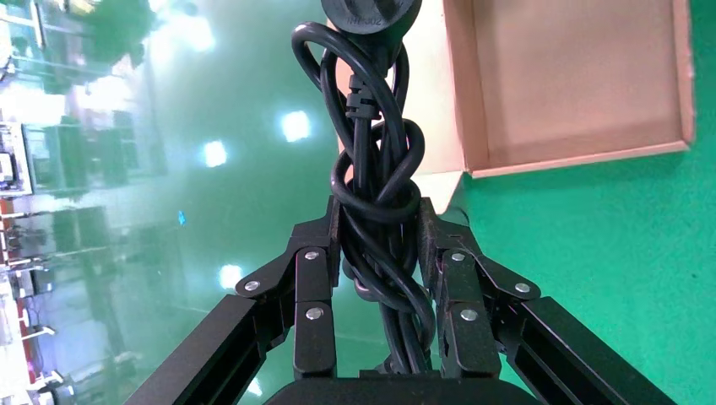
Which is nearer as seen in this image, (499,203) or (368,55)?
(368,55)

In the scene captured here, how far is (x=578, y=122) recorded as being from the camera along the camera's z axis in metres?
0.356

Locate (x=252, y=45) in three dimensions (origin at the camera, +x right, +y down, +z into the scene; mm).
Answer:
(-192, -291, 657)

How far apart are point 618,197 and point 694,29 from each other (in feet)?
0.482

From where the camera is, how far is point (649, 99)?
0.321 meters

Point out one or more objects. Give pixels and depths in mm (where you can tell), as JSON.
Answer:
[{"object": "box", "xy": [583, 160], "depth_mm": 341}, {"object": "knotted power cord", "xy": [376, 181]}]

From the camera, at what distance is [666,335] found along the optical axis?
1.087 ft

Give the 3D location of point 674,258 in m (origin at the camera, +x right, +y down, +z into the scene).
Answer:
(0.279, 0.046, 0.322)

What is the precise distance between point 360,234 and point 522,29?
34.2cm

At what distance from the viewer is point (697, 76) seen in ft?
0.989

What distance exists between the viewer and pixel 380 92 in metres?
0.136

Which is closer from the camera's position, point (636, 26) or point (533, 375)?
point (533, 375)

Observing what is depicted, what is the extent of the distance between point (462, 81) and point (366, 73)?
0.951ft

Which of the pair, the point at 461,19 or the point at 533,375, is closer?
the point at 533,375

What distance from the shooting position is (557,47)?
360mm

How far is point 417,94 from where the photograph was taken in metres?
0.440

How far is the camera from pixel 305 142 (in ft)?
1.952

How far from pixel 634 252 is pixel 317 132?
429mm
